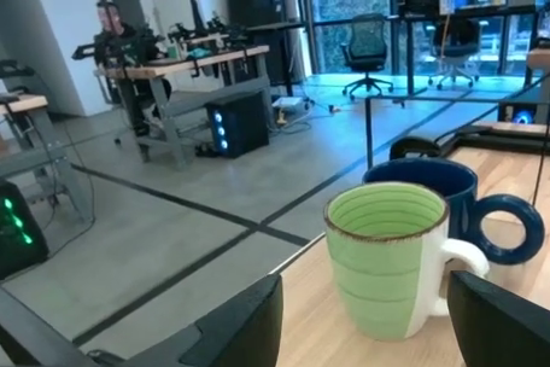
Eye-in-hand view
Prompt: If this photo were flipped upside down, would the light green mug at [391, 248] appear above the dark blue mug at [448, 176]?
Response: yes

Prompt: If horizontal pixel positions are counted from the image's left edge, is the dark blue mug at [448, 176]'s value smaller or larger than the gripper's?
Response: larger

